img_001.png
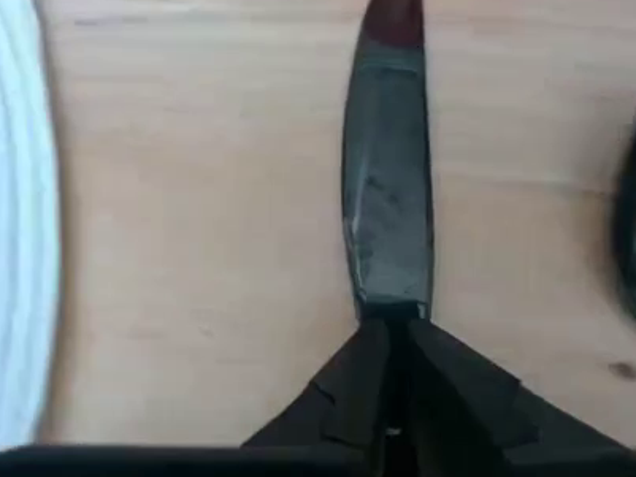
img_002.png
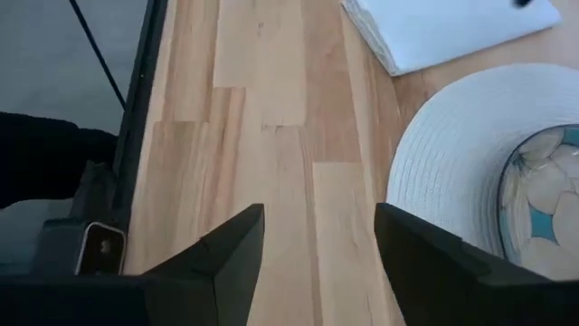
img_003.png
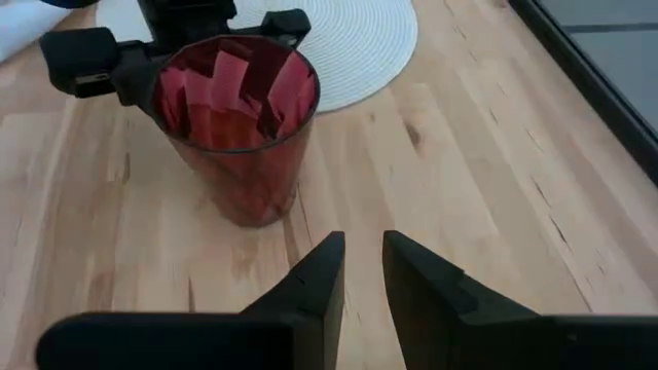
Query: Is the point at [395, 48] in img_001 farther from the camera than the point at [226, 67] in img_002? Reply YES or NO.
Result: NO.
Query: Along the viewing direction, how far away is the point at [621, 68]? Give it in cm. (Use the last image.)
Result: 188.3
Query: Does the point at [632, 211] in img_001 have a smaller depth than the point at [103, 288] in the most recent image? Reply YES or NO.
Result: YES.
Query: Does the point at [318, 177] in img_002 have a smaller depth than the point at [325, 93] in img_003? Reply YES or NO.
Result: YES.
